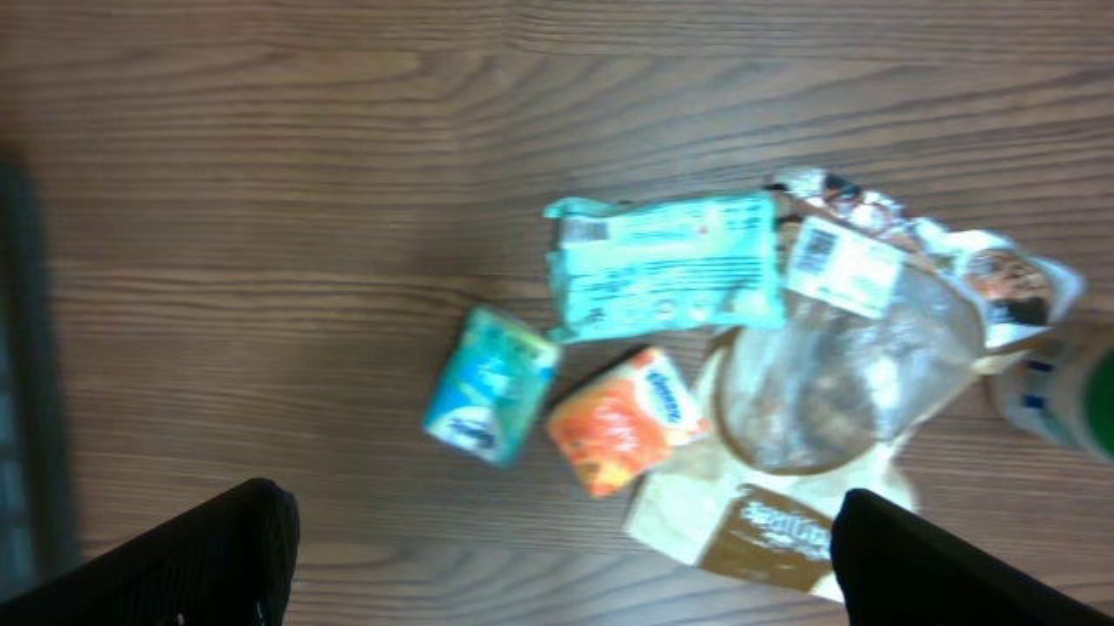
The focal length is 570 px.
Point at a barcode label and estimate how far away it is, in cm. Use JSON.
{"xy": [845, 266], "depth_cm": 28.0}
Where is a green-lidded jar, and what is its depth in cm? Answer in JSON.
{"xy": [1053, 392], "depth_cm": 27.0}
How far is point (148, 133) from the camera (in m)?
0.317
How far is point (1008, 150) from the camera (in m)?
0.304
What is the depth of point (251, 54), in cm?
31.1
